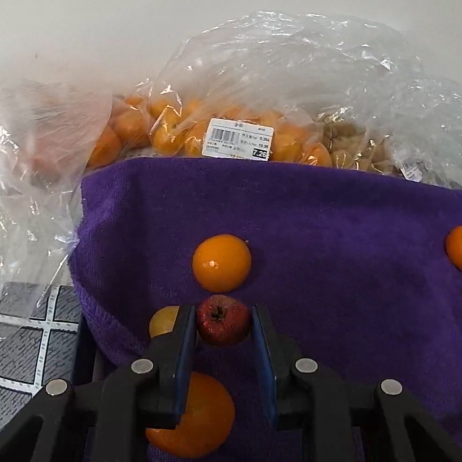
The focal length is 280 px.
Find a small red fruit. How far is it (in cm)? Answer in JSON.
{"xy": [223, 320], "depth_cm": 10.9}
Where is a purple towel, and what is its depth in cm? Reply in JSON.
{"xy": [342, 243], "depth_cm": 19.4}
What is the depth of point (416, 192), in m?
0.205
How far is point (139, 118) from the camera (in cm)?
24.4
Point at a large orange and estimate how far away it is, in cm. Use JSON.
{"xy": [221, 262], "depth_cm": 14.7}
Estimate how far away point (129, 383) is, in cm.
6.6
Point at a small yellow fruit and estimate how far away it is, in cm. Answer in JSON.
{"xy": [165, 320], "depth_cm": 12.4}
